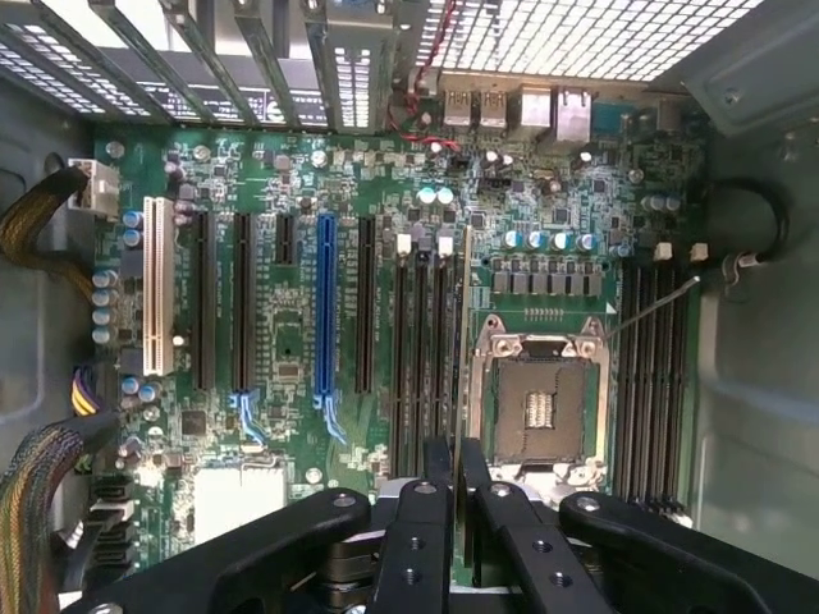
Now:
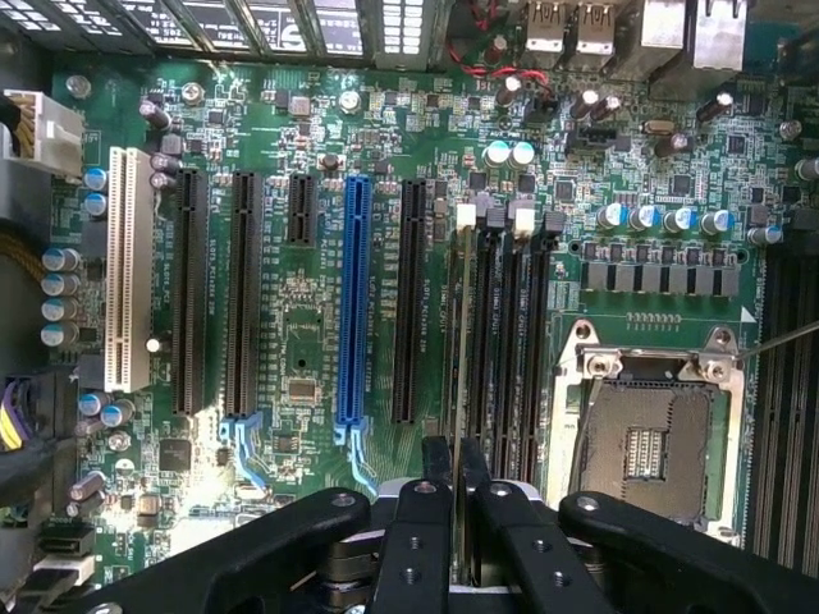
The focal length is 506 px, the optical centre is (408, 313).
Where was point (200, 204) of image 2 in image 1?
[210, 236]
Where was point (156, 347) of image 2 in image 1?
[180, 342]
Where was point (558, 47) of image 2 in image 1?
[467, 122]
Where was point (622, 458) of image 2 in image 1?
[523, 414]
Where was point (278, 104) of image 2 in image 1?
[265, 160]
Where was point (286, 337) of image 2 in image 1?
[275, 332]
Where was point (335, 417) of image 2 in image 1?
[314, 390]
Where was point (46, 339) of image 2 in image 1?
[96, 338]
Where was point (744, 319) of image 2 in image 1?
[608, 311]
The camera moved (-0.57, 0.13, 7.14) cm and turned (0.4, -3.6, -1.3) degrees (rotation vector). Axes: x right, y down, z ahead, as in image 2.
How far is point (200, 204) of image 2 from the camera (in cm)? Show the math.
In image 1: (210, 236)
Lens distortion: small
Corrected for the turn = (210, 236) rotated by (-0.4, 3.6, 1.3) degrees = (248, 237)
Disparity in x = 248 - 200 = 48 px
Pixels from centre = 248 - 408 = -160 px
Depth = (focal length × move right - pixels from centre × move ahead) / disparity = (506 × (-0.57) - (-160) × 7.14) / 48 = (-288.42 - (-1142.4)) / 48 = 853.98 / 48 = 17.8 cm
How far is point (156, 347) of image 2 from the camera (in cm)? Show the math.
In image 1: (180, 342)
Lens distortion: small
Corrected for the turn = (180, 342) rotated by (-0.4, 3.6, 1.3) degrees = (217, 340)
Disparity in x = 217 - 156 = 61 px
Pixels from centre = 217 - 408 = -191 px
Depth = (focal length × move right - pixels from centre × move ahead) / disparity = (506 × (-0.57) - (-191) × 7.14) / 61 = (-288.42 - (-1363.74)) / 61 = 1075.32 / 61 = 17.6 cm
